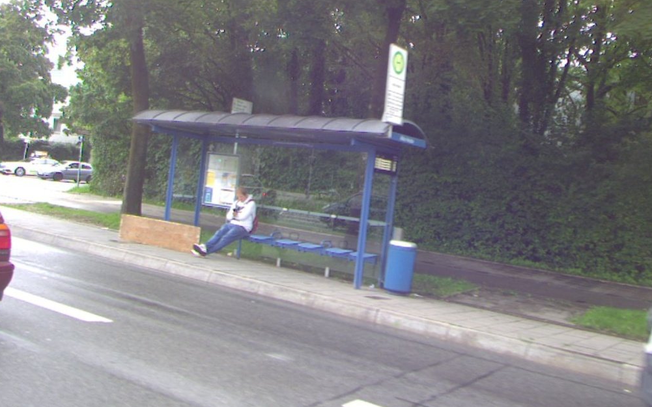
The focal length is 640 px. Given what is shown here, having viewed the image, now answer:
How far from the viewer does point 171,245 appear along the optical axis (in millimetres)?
12741

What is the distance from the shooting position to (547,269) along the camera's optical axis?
50.6 feet

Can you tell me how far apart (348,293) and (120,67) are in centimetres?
1663

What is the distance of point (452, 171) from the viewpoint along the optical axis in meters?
17.5

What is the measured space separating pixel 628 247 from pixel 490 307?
9.98m

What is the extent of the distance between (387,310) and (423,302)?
63.2 inches

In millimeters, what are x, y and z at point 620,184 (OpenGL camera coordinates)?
(7099, 440, -14997)

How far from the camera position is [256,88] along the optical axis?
23.8 meters

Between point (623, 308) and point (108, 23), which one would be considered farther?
point (108, 23)

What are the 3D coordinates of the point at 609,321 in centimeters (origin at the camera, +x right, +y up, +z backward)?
(432, -172, -949)

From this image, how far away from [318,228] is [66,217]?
22.9 ft

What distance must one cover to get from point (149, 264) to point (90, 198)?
1460cm

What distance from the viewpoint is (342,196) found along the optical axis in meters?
19.6

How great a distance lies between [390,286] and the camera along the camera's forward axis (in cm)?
1028

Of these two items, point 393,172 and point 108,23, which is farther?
point 108,23

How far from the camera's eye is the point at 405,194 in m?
18.3

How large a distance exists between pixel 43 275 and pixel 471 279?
797 centimetres

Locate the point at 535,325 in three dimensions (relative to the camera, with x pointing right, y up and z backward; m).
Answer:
(2.97, -1.66, -8.89)

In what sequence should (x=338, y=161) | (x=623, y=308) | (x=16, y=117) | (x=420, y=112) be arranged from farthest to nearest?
(x=16, y=117), (x=338, y=161), (x=420, y=112), (x=623, y=308)

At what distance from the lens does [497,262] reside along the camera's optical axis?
1615cm

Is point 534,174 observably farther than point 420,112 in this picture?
No

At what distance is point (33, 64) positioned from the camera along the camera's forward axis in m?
55.9

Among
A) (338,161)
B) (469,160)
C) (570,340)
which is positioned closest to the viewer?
(570,340)
